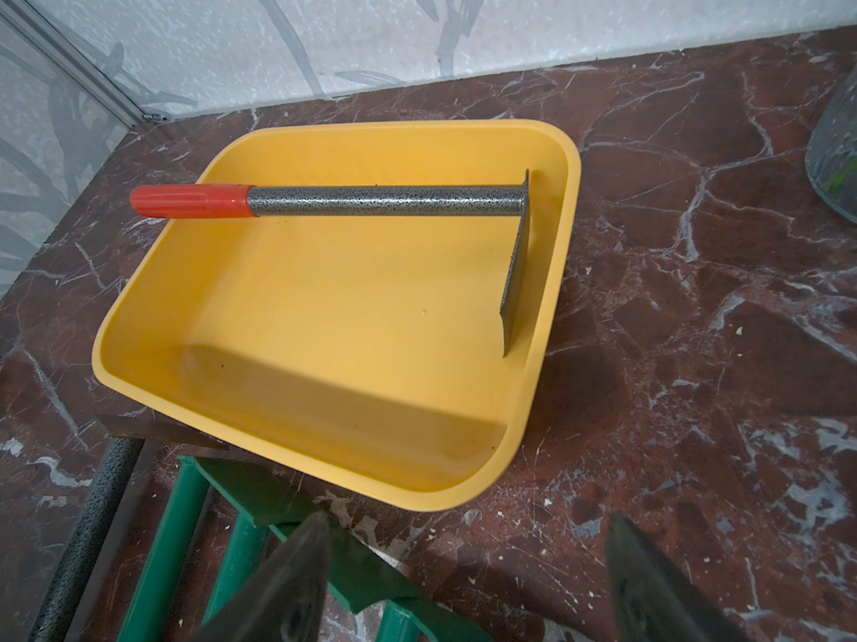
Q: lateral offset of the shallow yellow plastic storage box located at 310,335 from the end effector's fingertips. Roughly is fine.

14 cm to the left

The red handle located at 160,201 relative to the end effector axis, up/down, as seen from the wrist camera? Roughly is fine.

4 cm up

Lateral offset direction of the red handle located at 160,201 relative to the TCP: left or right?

left

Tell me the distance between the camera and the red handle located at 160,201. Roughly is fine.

around 30 cm

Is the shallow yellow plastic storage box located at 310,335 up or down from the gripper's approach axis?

down

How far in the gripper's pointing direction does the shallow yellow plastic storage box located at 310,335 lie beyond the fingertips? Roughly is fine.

around 22 cm

